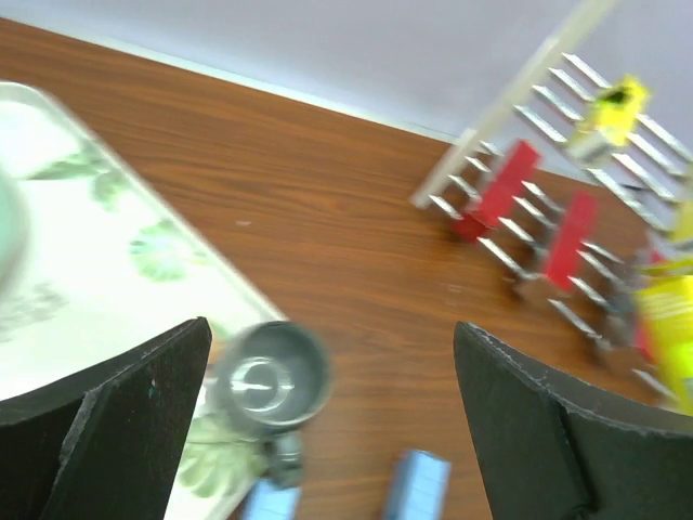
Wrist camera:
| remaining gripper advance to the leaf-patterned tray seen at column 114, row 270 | 17.5cm. |
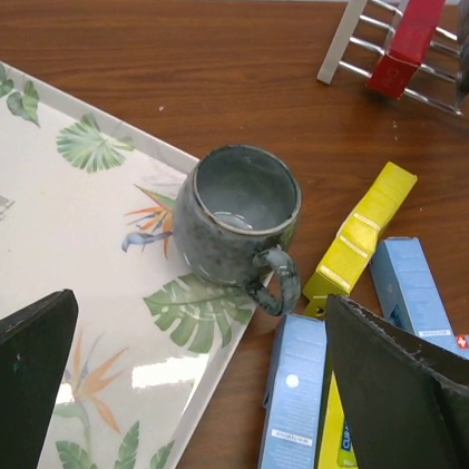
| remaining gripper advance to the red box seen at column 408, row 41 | 37.6cm. |
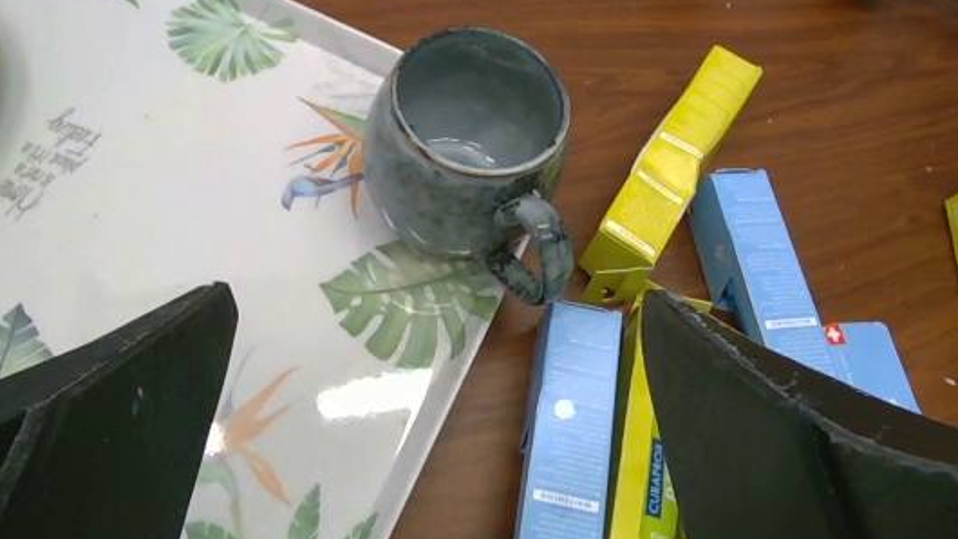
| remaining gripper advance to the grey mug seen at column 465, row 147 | 19.1cm. |
